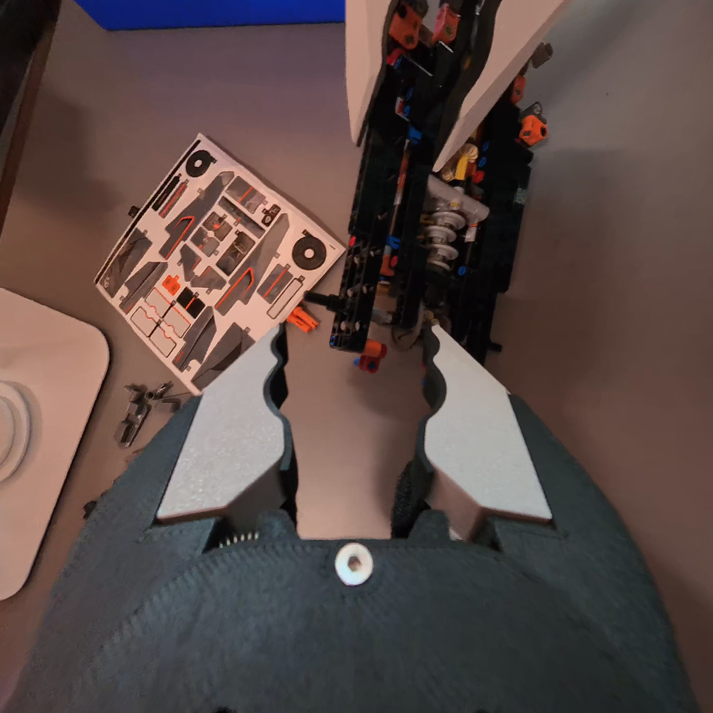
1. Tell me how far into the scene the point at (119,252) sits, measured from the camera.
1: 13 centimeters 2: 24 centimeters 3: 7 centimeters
2
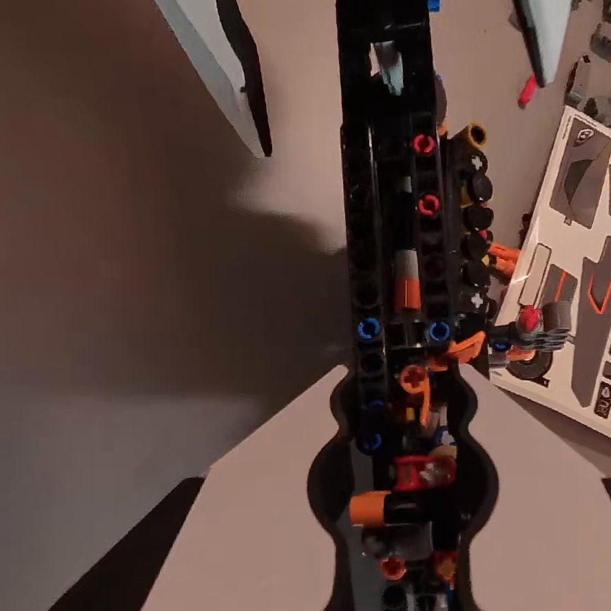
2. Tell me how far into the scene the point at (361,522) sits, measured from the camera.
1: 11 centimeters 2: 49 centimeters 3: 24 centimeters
1
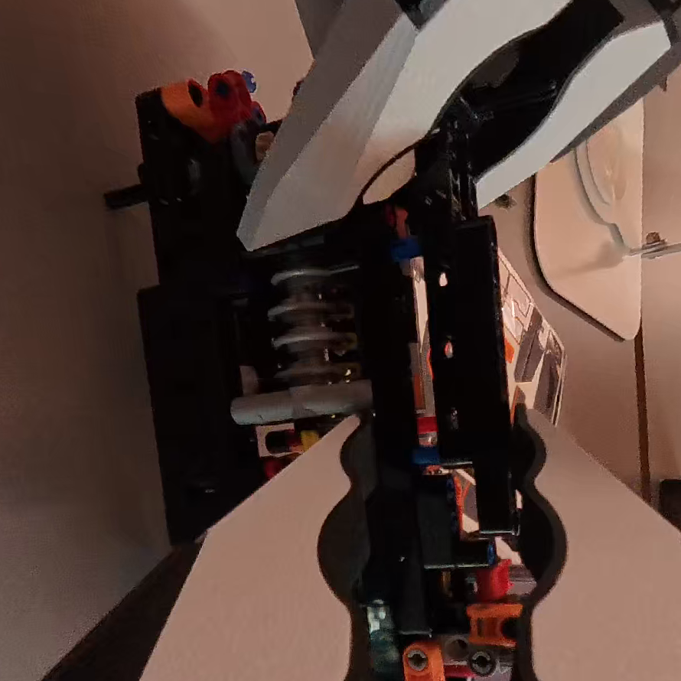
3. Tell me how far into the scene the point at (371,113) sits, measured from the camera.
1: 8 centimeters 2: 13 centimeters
2
